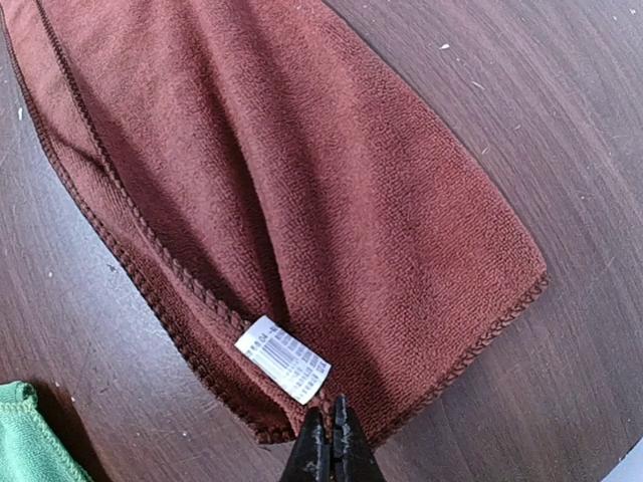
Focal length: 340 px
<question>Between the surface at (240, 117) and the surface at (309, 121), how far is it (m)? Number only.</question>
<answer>0.028</answer>
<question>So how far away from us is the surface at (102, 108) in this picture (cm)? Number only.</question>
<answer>13.5</answer>
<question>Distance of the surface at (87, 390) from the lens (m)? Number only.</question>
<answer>0.122</answer>
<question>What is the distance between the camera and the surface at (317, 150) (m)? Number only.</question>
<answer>0.131</answer>
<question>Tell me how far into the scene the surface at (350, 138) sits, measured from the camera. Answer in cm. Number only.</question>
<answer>13.1</answer>
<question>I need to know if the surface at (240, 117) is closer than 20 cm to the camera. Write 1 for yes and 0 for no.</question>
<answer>1</answer>
